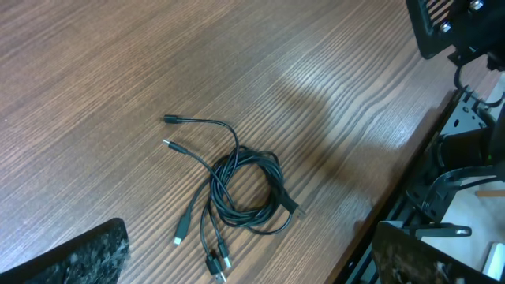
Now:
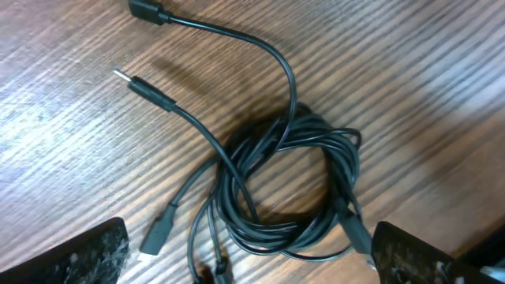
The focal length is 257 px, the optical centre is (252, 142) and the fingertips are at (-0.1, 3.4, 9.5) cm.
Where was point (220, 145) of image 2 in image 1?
[209, 167]
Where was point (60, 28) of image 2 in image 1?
[134, 133]
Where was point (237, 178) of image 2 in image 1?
[219, 182]
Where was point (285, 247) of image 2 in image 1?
[250, 220]
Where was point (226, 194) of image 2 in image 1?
[216, 194]
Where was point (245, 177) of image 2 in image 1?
[224, 186]
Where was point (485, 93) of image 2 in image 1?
[336, 129]
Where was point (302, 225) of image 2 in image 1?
[260, 209]
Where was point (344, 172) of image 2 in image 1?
[274, 176]
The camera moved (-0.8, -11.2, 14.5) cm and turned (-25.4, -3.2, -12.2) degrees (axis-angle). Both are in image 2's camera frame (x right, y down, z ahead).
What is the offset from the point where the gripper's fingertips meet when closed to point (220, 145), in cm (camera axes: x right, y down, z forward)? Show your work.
Match in image 1: (209, 167)
Lens distortion: small
Without the rotation = (209, 167) rotated by (25.4, 3.2, 12.2) degrees = (230, 41)
Shift in y = 41 − 145 = -104 px
Pixels from centre = 41 − 142 = -101 px
Depth = (focal length × move down − pixels from centre × move ahead) ÷ shift = (257 × (-11.2) − (-101) × 14.5) ÷ (-104) = (-2878.4 − (-1464.5)) ÷ (-104) = -1413.9 ÷ (-104) = 13.6 cm
Right of the camera = (x − centre x) × depth ÷ focal length = (220 − 252) × 13.6 ÷ 257 = -1.7 cm
Down from the camera = (y − centre y) × depth ÷ focal length = (145 − 142) × 13.6 ÷ 257 = 0.2 cm
From the fingertips = (right, down, depth) − fingertips = (-1.7, 0.2, 13.6) − (-0.1, 3.4, 9.5) = (-1.6, -3.2, 4.1) cm
Is that point where the fingertips would close? no
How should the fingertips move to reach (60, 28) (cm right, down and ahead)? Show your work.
Match in image 1: (134, 133)
Lens distortion: small
Without the rotation = (134, 133) rotated by (25.4, 3.2, 12.2) degrees = (153, -17)
Shift in x = 153 − 60 = 93 px
Pixels from centre = 153 − 252 = -99 px
Depth = (focal length × move right − pixels from centre × move ahead) ÷ shift = (257 × (-0.8) − (-99) × 14.5) ÷ 93 = (-205.6 − (-1435.5)) ÷ 93 = 1229.9 ÷ 93 = 13.2 cm
Right of the camera ≈ -10.1 cm
Down from the camera ≈ -6.0 cm
From the fingertips = (right, down, depth) − fingertips = (-10.1, -6.0, 13.2) − (-0.1, 3.4, 9.5) = (-10.0, -9.4, 3.7) cm
Is that point where the fingertips would close? no
